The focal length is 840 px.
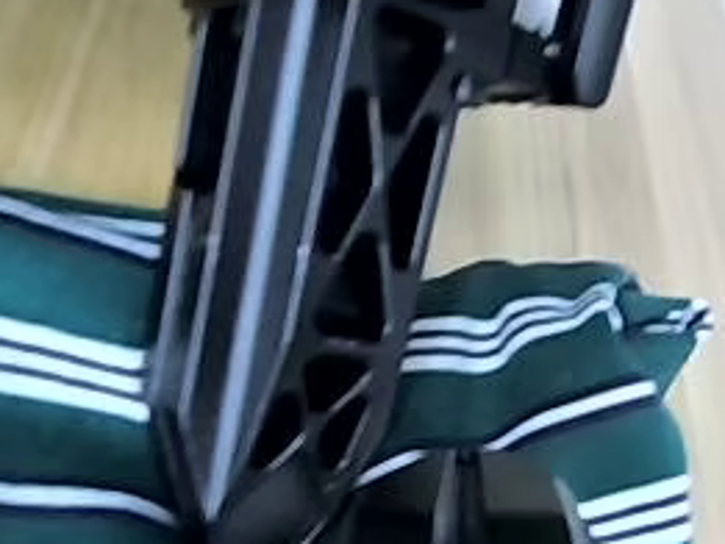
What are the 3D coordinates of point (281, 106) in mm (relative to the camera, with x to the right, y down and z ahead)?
(-10, -20, 111)

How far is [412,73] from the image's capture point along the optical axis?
122 millimetres

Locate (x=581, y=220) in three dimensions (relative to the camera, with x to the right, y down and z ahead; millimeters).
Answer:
(59, -13, 230)

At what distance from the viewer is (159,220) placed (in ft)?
0.468

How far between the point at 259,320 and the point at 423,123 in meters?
0.037

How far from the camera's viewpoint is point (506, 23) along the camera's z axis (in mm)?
130

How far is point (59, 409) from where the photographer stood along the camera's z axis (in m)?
0.119

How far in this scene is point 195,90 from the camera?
12.6cm

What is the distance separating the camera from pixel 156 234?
14.1cm

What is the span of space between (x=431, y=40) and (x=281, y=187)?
0.101 ft

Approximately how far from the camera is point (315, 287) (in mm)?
114

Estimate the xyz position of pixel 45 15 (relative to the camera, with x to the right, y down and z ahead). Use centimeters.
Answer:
(-5.9, -4.7, 16.9)

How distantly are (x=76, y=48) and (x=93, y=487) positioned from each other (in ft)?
0.294

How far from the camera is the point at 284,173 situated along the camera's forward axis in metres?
0.111

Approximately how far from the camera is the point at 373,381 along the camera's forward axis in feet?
0.401
